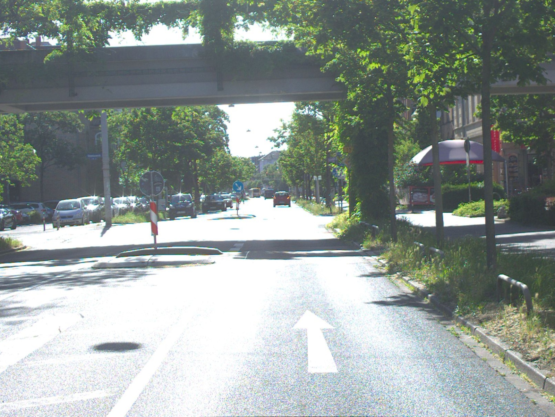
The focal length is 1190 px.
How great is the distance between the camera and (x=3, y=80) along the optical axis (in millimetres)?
38427

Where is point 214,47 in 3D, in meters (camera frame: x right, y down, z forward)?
(-2.05, -5.19, 38.59)

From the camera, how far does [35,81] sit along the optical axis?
1515 inches

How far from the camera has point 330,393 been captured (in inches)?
353

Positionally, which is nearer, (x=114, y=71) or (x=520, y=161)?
(x=114, y=71)

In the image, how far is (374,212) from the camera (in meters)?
38.3

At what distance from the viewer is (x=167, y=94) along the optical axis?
129ft

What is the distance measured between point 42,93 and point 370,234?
12.7 meters

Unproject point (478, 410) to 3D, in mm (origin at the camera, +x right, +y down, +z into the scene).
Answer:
(1383, 1383, 8178)

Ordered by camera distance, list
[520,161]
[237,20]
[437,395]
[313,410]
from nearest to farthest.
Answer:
[313,410]
[437,395]
[237,20]
[520,161]

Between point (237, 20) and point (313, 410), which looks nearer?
point (313, 410)

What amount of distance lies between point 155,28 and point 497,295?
3141 centimetres

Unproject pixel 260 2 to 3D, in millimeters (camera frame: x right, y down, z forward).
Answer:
(-562, -6794, 39492)

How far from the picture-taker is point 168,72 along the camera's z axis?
39036mm

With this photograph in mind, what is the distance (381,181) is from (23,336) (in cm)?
2624

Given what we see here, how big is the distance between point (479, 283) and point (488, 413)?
6.64 m

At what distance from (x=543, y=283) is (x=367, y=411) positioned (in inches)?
208

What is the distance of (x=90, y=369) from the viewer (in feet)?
33.4

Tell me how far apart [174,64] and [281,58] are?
3600 mm

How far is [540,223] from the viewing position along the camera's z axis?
32.8m

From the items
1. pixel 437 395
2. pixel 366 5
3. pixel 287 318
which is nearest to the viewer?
pixel 437 395

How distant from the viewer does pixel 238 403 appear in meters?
8.54

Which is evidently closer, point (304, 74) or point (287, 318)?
point (287, 318)
